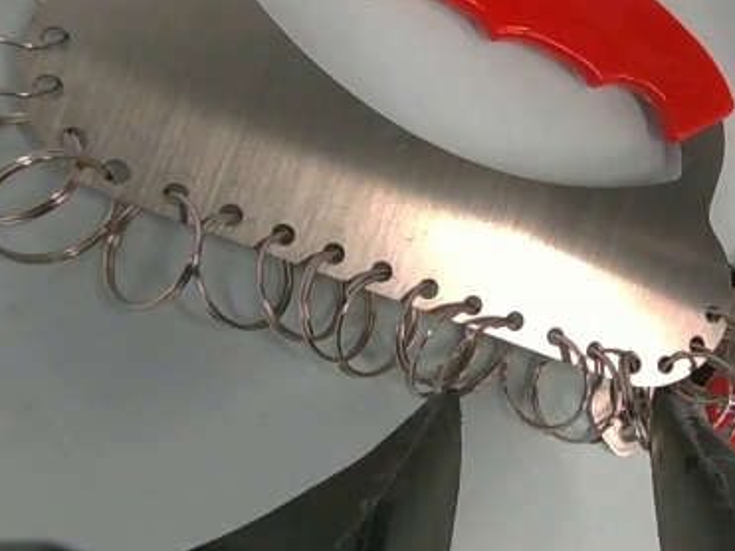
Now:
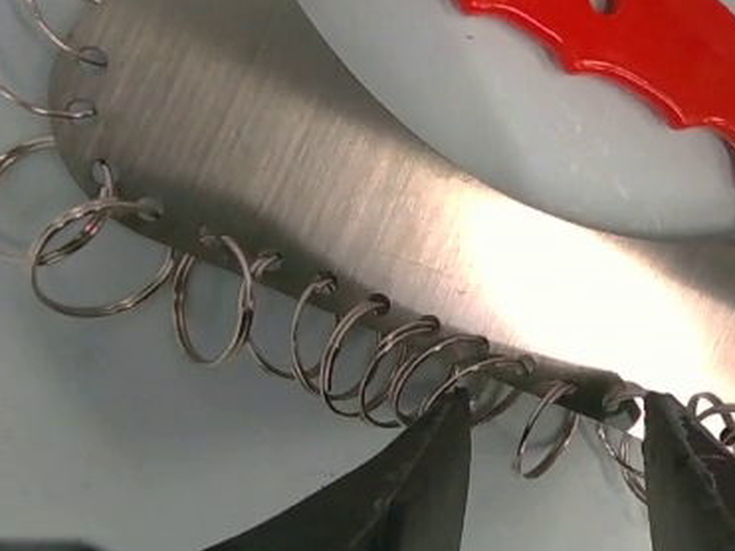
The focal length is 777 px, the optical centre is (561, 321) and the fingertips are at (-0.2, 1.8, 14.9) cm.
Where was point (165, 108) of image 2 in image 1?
[126, 80]
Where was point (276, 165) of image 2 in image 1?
[232, 129]
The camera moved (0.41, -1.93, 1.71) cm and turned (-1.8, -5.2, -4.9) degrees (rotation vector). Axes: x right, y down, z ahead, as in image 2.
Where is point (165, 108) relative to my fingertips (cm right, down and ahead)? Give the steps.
Match in image 1: (126, 80)
Lens distortion: small
Without the rotation = (126, 80) rotated by (1.8, 5.2, 4.9) degrees = (232, 32)
Shift in y = 32 - 108 = -76 px
Pixels from centre = 32 - 321 = -289 px
Depth = (focal length * move down - pixels from centre * move ahead) / shift = (777 * (-1.93) - (-289) * 1.71) / (-76) = (-1499.61 - (-494.19)) / (-76) = -1005.42 / (-76) = 13.2 cm
Right of the camera = (x - centre x) * depth / focal length = (165 - 561) * 13.2 / 777 = -6.7 cm
Down from the camera = (y - centre y) * depth / focal length = (108 - 321) * 13.2 / 777 = -3.6 cm
From the fingertips = (right, down, depth) - fingertips = (-6.7, -3.6, 13.2) - (-0.2, 1.8, 14.9) = (-6.5, -5.4, -1.7) cm
If I closed now, would that point be between the fingertips? no
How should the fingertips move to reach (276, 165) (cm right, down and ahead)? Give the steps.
Match in image 1: (232, 129)
Lens distortion: small
Without the rotation = (232, 129) rotated by (1.8, 5.2, 4.9) degrees = (328, 86)
Shift in y = 86 - 165 = -79 px
Pixels from centre = 86 - 321 = -235 px
Depth = (focal length * move down - pixels from centre * move ahead) / shift = (777 * (-1.93) - (-235) * 1.71) / (-79) = (-1499.61 - (-401.85)) / (-79) = -1097.76 / (-79) = 13.9 cm
Right of the camera = (x - centre x) * depth / focal length = (276 - 561) * 13.9 / 777 = -5.1 cm
Down from the camera = (y - centre y) * depth / focal length = (165 - 321) * 13.9 / 777 = -2.8 cm
From the fingertips = (right, down, depth) - fingertips = (-5.1, -2.8, 13.9) - (-0.2, 1.8, 14.9) = (-4.9, -4.6, -1.0) cm
If I closed now, would that point be between the fingertips? no
